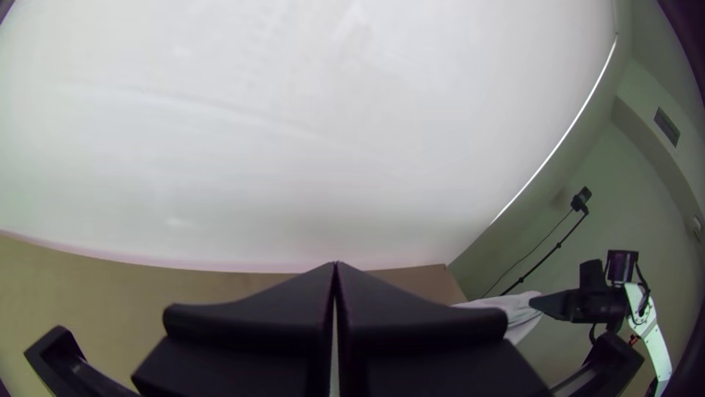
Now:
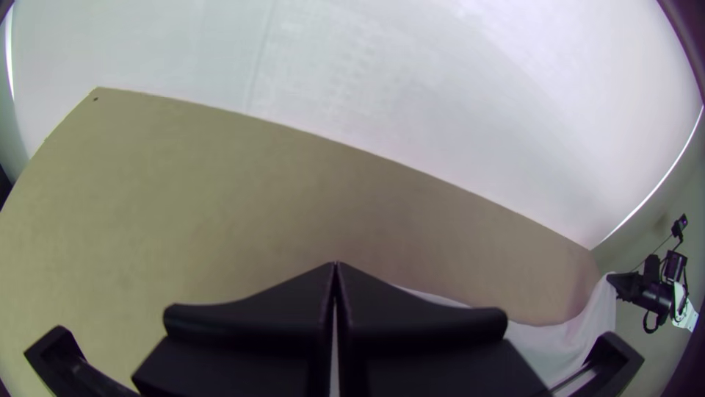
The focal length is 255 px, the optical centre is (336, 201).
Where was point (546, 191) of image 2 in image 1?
[310, 244]
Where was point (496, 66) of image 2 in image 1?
[147, 170]
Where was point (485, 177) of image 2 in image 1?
[210, 253]
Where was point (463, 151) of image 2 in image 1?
[168, 241]
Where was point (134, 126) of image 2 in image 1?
out of view
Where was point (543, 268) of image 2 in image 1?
hidden
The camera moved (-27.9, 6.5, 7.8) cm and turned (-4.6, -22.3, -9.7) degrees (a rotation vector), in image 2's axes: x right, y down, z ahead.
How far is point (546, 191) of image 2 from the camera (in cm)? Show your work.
Match in image 1: (310, 244)
Lens distortion: too large to triangulate
Estimated depth ≈ 36.0 cm
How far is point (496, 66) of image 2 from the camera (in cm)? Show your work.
Match in image 1: (147, 170)
Lens distortion: too large to triangulate
Estimated depth ≈ 20.9 cm
